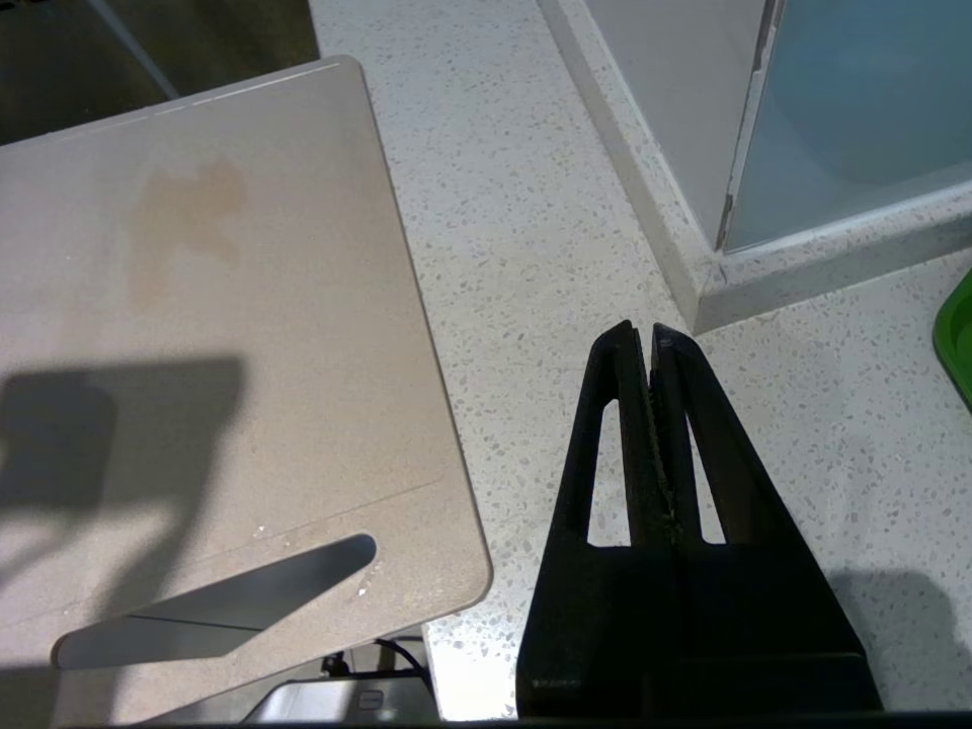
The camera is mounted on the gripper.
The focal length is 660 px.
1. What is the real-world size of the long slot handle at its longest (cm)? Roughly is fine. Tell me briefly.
Looks like 13 cm.
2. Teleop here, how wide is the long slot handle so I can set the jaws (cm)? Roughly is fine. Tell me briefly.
3 cm or so.
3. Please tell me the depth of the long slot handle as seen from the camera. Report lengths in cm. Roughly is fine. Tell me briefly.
Depth: 30 cm.
